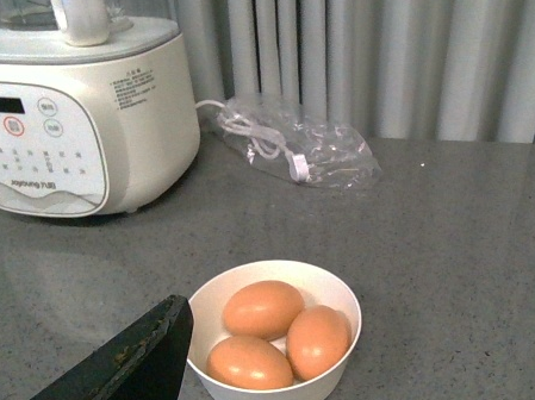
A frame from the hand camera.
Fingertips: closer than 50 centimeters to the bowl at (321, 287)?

yes

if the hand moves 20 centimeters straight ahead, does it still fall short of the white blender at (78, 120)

yes

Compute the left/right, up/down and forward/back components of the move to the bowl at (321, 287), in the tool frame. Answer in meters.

The gripper should go 0.020 meters to the left, 0.160 meters down and 0.199 meters forward.

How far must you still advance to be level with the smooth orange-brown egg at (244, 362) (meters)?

About 0.122 meters, forward only.

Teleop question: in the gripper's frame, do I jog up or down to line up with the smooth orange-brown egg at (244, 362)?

It's down in the gripper's frame.

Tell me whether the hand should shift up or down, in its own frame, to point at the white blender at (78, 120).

Move the gripper down.

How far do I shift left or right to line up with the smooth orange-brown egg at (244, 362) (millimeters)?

63 millimeters to the left, approximately.

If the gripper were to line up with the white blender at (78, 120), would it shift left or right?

Left!

